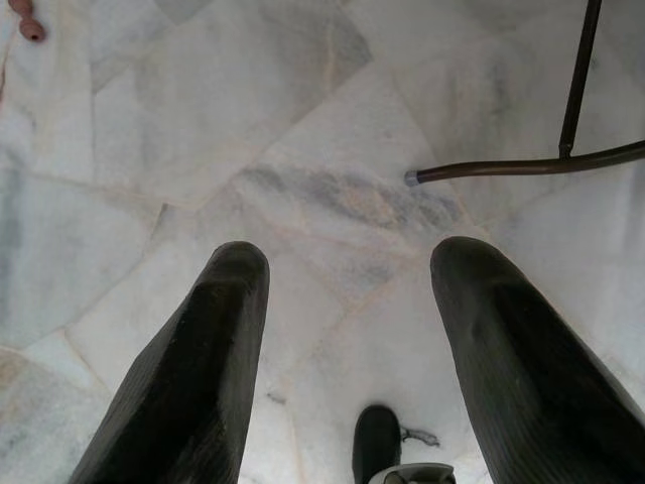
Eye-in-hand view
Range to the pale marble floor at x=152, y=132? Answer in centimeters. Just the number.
75.0
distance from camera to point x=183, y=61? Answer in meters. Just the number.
0.787
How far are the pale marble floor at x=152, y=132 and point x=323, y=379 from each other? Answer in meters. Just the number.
0.524
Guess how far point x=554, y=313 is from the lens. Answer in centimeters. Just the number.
6.8
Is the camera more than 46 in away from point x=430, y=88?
No
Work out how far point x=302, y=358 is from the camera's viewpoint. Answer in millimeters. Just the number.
645
